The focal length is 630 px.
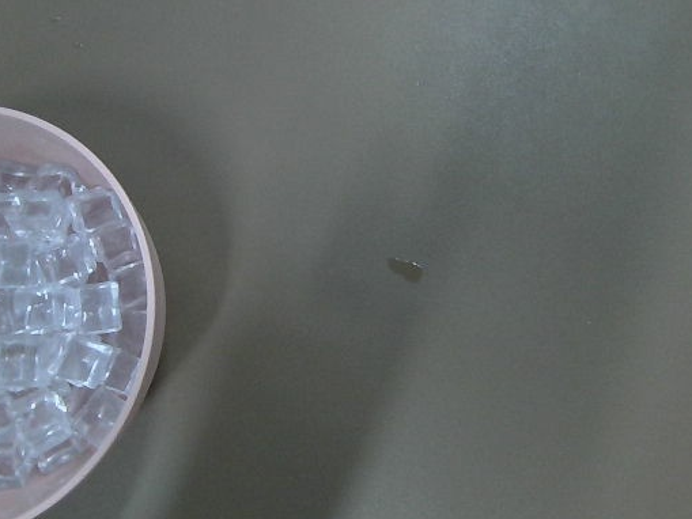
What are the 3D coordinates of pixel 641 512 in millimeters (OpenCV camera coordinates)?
(163, 140, 352)

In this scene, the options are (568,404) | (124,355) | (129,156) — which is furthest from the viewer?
(129,156)

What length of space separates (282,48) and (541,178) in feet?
0.593

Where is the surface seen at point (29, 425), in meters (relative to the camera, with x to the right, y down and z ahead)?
(-0.160, 0.084, 0.319)

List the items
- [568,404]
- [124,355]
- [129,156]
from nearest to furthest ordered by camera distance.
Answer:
[124,355], [568,404], [129,156]

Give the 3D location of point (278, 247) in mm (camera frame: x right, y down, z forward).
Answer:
(-41, -7, 380)

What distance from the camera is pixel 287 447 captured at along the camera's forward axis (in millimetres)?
366

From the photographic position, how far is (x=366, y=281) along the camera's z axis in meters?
0.375

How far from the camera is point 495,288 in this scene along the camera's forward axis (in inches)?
14.59

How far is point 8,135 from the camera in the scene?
318 mm

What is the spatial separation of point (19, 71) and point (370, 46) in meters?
0.227

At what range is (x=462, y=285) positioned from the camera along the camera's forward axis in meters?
0.372

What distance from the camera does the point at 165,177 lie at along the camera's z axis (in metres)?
0.389

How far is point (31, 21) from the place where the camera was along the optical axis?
1.330ft

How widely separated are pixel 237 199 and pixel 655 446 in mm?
280

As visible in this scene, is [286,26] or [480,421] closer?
[480,421]

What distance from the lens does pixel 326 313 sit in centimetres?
37.4

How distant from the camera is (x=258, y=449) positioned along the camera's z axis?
1.202 feet

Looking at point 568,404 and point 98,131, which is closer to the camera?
point 568,404

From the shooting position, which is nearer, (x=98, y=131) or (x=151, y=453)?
(x=151, y=453)

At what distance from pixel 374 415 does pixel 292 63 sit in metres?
0.221

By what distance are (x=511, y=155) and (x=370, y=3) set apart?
133 millimetres

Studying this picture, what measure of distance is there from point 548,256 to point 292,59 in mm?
199
